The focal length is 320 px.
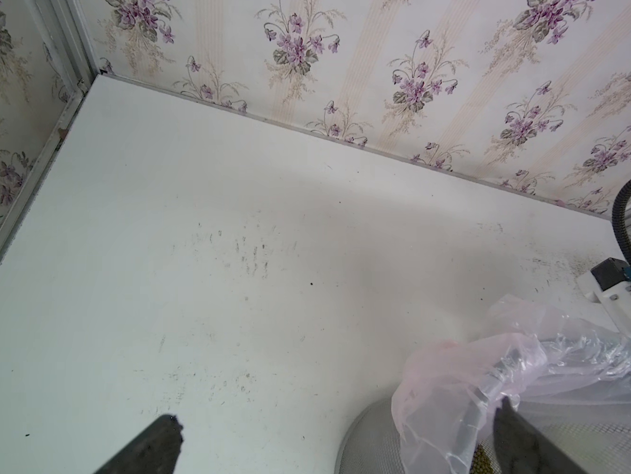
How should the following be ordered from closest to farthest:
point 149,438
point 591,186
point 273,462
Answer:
point 149,438 → point 273,462 → point 591,186

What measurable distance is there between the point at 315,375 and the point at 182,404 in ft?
0.516

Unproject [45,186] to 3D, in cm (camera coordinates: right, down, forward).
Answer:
(-34.3, -6.0, 44.0)

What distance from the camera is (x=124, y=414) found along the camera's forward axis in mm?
353

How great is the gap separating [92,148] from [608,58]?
78.6 centimetres

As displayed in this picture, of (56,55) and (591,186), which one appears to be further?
(591,186)

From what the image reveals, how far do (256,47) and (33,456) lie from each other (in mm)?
531

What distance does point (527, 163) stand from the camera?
64.9 centimetres

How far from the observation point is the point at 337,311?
1.512 ft

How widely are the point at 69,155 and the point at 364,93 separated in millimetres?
445

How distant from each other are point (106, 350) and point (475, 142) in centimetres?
67.2

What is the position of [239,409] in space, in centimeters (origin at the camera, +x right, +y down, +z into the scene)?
(-8.8, 19.1, 37.9)

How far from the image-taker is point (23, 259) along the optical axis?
1.301 ft

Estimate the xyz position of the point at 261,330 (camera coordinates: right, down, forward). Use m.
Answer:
(-0.069, 0.116, 0.424)

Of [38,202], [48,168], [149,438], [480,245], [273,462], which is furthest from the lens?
[480,245]

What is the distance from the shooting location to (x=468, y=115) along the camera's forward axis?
1.867 ft

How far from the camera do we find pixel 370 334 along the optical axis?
0.458 m

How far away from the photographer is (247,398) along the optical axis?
0.386 m

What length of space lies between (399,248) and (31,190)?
53.5 cm

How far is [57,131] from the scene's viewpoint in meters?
0.512

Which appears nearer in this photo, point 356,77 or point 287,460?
point 287,460

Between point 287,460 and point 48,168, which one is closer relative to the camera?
point 287,460

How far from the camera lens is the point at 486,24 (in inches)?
17.82
